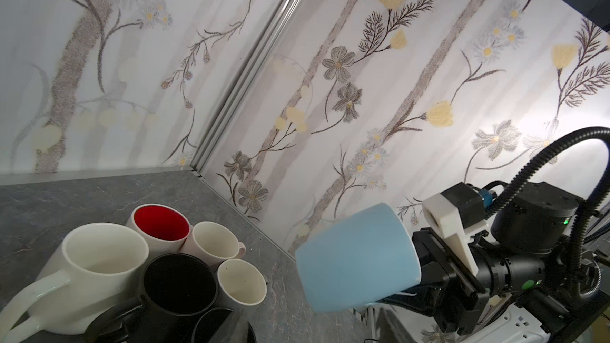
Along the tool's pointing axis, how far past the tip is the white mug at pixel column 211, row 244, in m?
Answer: About 0.25 meters, forward only.
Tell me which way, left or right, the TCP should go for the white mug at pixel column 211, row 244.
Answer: I'm going with left.
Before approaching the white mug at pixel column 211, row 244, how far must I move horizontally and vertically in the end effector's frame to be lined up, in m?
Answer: The gripper should go 0.17 meters to the left and 0.18 meters down.
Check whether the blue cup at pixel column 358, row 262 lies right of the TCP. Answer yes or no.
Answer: yes
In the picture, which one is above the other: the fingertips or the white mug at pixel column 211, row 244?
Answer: The white mug at pixel column 211, row 244 appears above the fingertips in the picture.
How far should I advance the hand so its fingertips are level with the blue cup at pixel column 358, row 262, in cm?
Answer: Estimated 9 centimeters.
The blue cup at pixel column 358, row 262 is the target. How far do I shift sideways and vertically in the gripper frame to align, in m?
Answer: To line the gripper up with the blue cup at pixel column 358, row 262 in its own frame, it should move 0.04 meters to the right and 0.06 meters down.
